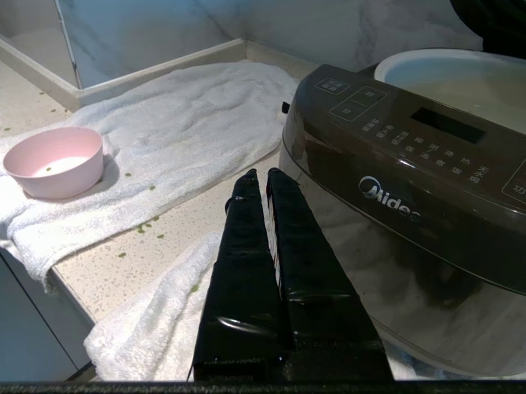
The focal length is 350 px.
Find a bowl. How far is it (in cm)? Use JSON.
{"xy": [53, 161], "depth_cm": 49.4}
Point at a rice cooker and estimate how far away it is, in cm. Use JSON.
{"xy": [435, 152], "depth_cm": 20.5}
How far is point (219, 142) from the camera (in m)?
0.54
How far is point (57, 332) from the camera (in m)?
0.85
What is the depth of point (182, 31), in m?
0.67
